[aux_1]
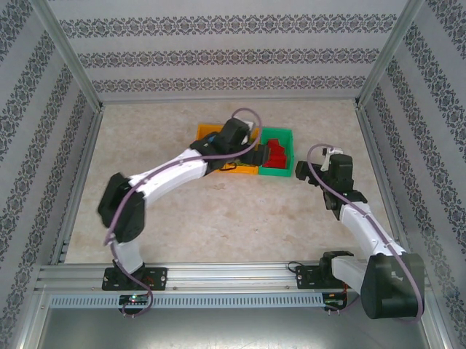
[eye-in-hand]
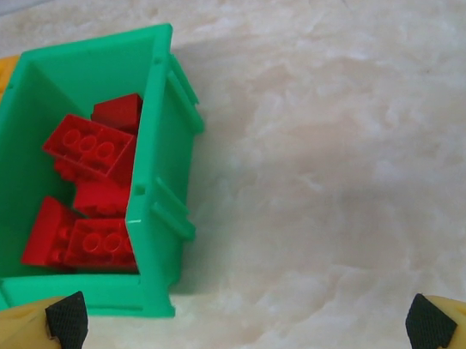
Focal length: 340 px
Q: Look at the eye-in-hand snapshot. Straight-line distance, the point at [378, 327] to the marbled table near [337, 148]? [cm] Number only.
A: 12.0
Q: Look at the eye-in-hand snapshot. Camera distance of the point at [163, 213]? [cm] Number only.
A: 18.1
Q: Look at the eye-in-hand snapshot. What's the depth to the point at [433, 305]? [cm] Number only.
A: 7.9
